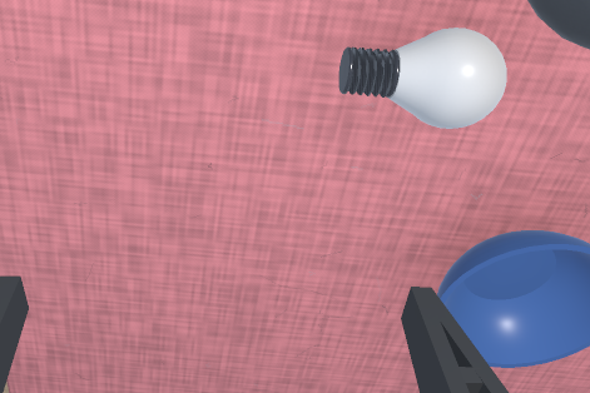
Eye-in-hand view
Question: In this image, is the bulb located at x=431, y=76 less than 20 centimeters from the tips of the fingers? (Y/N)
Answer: Y

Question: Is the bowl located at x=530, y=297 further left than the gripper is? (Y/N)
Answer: N

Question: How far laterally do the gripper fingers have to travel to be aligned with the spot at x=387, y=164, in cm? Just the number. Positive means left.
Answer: -7

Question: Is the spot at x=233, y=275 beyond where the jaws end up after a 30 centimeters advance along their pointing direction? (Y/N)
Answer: N

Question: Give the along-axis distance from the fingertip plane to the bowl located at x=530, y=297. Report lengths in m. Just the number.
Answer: 0.12

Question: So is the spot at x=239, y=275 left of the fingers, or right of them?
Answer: right

